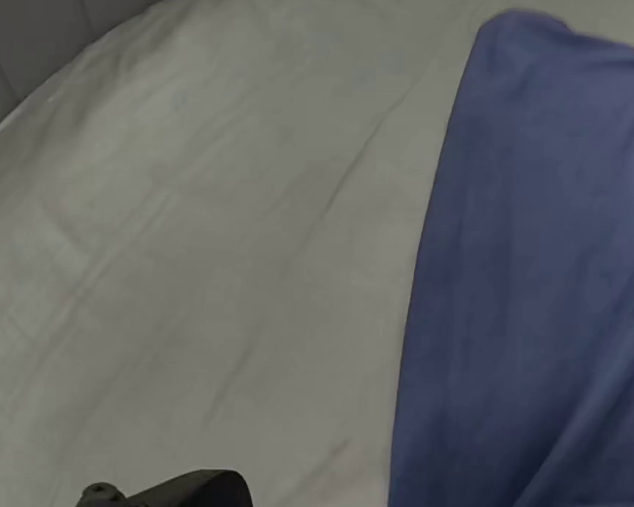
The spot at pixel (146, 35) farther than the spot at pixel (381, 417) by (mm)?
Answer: 357 mm
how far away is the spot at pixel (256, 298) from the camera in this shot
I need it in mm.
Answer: 208 mm
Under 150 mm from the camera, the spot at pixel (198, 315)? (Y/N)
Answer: N
